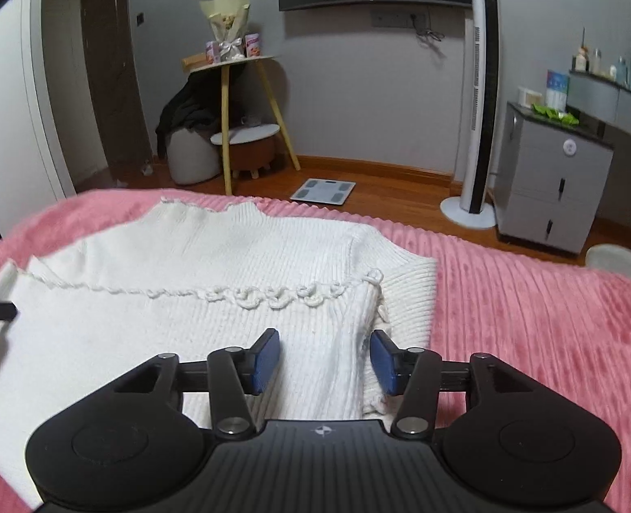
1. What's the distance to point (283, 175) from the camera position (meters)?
~1.74 m
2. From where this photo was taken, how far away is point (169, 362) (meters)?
~0.08 m
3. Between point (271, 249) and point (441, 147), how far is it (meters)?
~1.48 m
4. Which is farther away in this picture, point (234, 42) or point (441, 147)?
point (441, 147)
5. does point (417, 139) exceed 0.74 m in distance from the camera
yes
